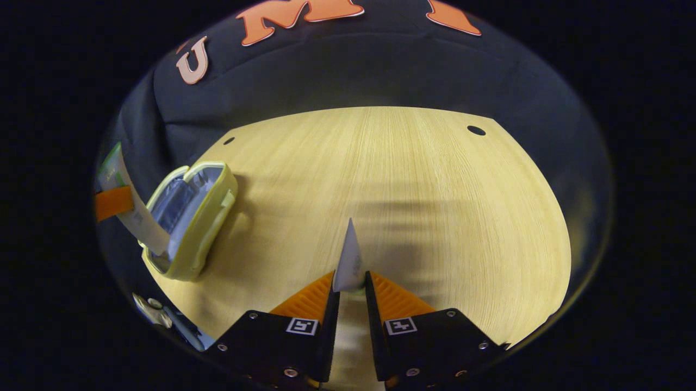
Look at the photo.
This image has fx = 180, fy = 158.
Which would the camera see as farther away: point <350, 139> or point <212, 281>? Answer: Point <350, 139>, it's more distant.
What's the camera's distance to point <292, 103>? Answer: About 508 mm.
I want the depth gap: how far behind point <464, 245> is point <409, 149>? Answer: Estimated 137 mm.
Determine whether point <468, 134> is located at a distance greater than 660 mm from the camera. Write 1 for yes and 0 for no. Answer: 0
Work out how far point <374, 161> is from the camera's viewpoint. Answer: Roughly 321 mm.
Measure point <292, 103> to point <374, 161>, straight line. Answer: 438 mm
